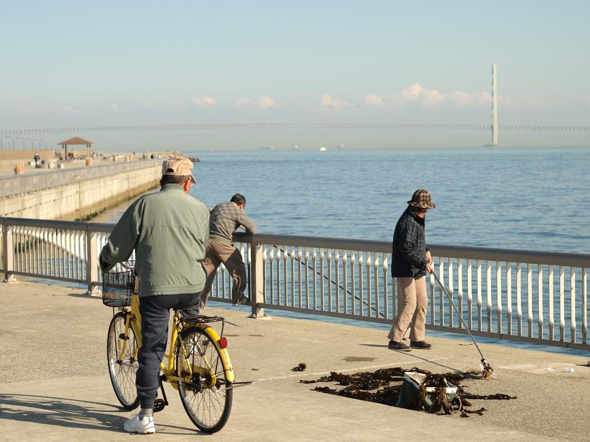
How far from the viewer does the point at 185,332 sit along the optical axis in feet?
15.4

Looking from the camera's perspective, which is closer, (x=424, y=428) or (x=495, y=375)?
(x=424, y=428)

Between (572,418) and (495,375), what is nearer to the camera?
(572,418)

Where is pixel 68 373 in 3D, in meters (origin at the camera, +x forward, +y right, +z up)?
(6.46, -1.92, -1.30)

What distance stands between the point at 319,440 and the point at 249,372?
2.04 meters

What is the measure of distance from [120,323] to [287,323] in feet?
14.2

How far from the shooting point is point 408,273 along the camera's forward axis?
7656 millimetres

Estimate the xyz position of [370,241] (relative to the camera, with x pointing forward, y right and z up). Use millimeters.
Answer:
(8656, 855, -233)

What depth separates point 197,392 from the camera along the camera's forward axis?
15.4 feet

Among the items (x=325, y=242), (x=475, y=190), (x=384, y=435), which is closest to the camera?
(x=384, y=435)

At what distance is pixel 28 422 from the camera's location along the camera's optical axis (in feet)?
16.4

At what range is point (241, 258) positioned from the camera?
9.96 m

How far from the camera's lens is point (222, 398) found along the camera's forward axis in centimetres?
457

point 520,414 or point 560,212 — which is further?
point 560,212

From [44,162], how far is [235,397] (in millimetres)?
75750

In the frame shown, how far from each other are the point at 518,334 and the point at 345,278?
218 cm

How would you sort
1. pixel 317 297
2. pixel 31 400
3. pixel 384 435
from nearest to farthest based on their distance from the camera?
pixel 384 435 → pixel 31 400 → pixel 317 297

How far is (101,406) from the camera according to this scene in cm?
540

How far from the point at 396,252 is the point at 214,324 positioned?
2415mm

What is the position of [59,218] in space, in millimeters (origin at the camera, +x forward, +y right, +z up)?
(37156, -11492, 98)

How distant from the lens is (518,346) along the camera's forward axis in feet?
44.2

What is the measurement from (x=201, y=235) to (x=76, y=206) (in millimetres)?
37746

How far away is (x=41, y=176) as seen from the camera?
107ft
